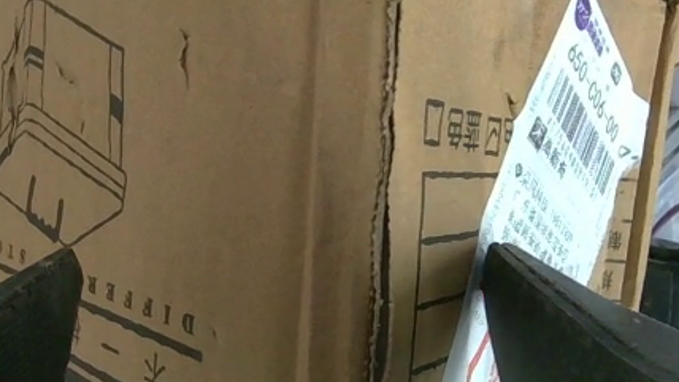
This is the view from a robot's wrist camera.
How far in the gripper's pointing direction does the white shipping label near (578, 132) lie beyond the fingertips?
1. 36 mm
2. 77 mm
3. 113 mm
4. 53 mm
1. 36 mm
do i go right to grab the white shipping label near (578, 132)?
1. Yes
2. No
1. Yes
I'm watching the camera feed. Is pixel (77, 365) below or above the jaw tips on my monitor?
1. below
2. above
1. below
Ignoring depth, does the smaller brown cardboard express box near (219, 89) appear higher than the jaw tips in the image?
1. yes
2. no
1. yes
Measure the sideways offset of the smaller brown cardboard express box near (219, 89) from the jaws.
13 mm left
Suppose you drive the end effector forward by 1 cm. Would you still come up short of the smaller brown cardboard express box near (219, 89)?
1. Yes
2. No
1. Yes
